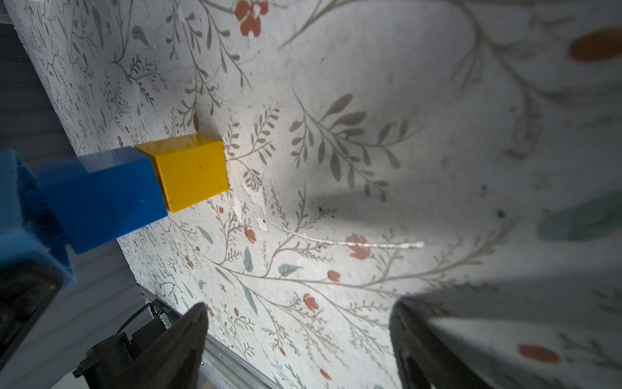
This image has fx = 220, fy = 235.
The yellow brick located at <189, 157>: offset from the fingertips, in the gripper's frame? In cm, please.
6.4 cm left / 4.9 cm up / 5.5 cm forward
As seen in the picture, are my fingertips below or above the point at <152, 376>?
above
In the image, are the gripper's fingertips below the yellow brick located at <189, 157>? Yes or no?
yes
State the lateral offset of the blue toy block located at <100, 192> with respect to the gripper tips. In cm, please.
9.2 cm left
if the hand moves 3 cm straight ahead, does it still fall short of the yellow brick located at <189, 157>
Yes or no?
yes
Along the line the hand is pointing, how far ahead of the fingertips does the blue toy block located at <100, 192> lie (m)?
about 0.024 m
